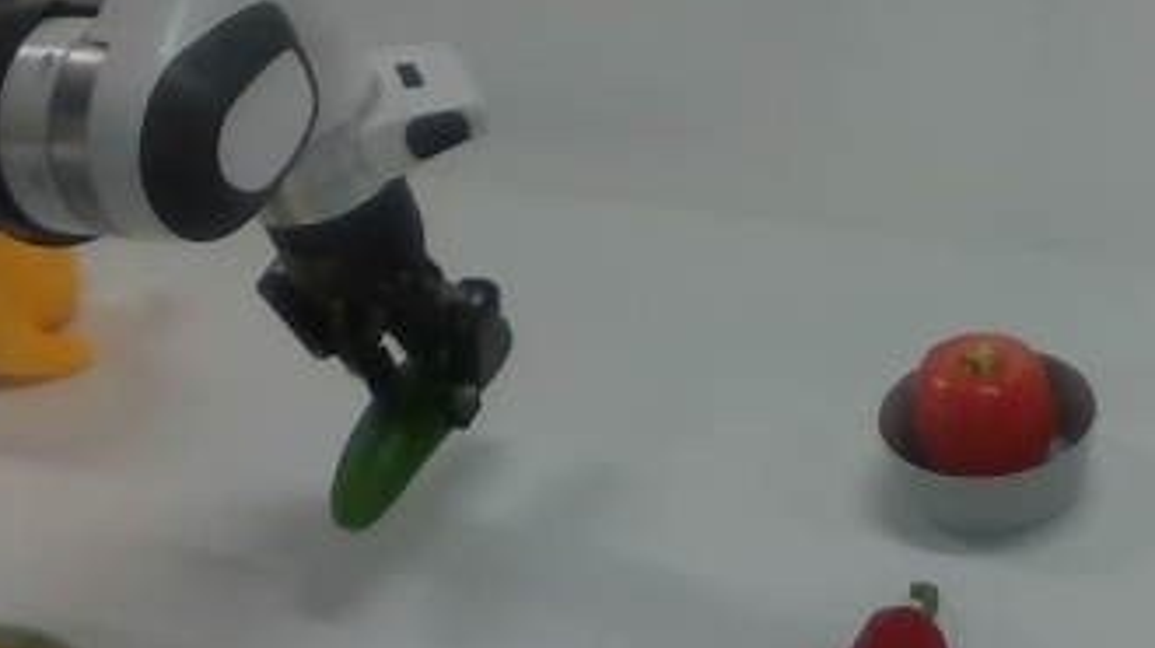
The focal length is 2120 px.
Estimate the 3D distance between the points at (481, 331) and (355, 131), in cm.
13.7
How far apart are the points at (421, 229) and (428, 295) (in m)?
0.03
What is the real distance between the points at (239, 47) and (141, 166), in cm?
6.8
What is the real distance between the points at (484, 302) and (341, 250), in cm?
8.1
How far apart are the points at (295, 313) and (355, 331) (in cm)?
3.7
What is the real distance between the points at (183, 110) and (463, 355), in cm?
26.1
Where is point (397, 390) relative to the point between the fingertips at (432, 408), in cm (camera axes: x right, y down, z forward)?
-2.1, -0.9, 0.7
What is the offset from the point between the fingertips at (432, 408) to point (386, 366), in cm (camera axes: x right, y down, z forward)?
-2.4, -2.3, -0.5
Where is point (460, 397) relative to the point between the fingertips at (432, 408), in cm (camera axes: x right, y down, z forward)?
2.0, -0.7, -3.3
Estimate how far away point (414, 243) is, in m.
1.07
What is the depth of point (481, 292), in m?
1.09
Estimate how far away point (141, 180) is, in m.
0.88
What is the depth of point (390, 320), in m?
1.09
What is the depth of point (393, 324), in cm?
109.5
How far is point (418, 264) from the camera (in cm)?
107.8
